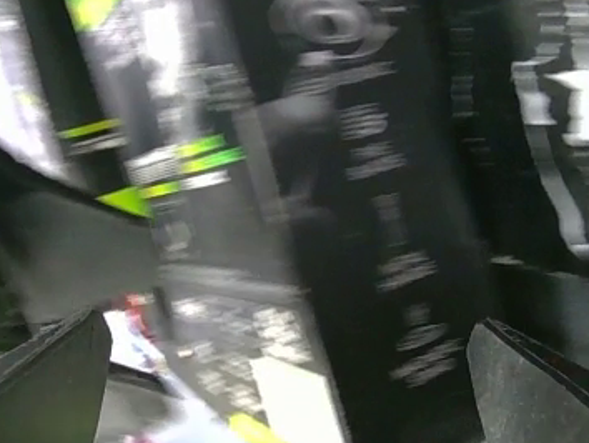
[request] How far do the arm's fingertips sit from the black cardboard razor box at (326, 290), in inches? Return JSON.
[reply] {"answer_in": 0.7}
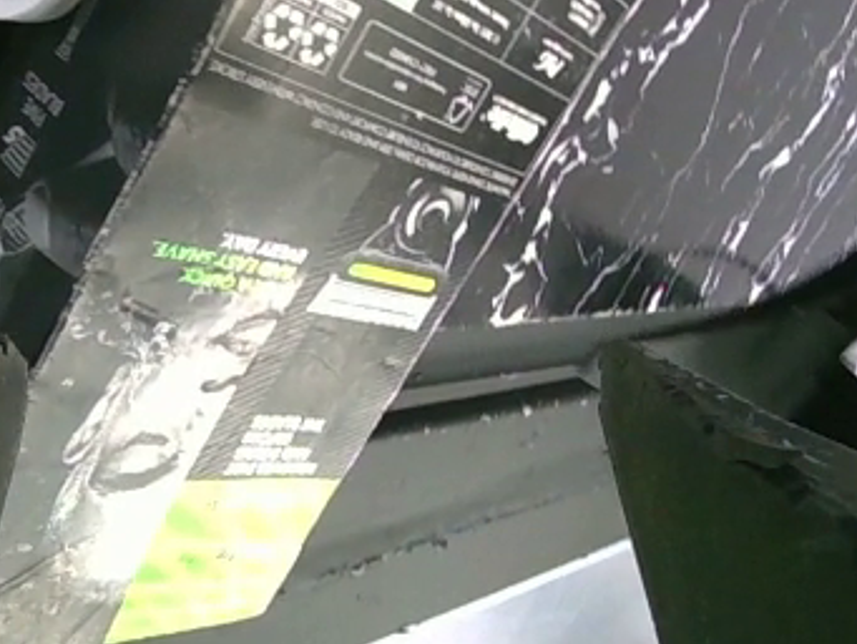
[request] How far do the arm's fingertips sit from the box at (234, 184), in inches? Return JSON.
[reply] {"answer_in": 1.2}
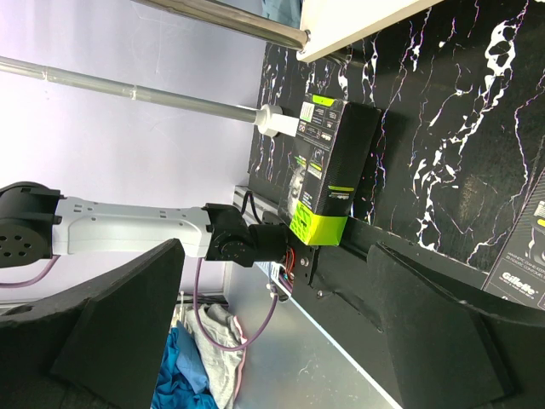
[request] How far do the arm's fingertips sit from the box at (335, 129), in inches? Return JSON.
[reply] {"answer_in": 10.4}
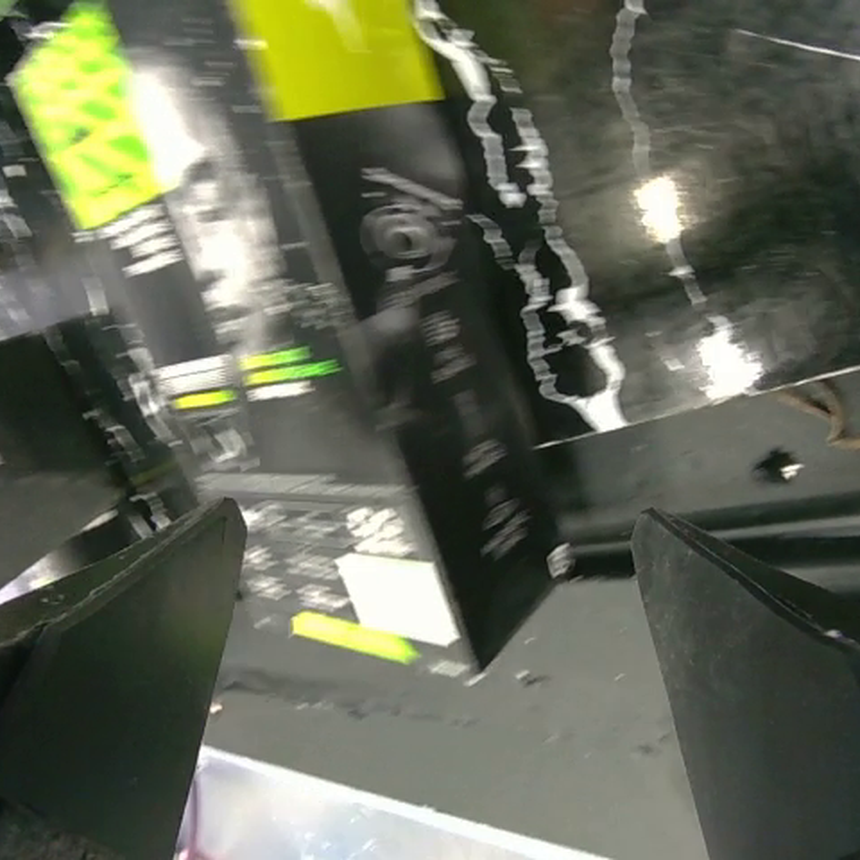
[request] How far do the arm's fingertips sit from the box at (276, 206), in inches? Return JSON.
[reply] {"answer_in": 3.0}
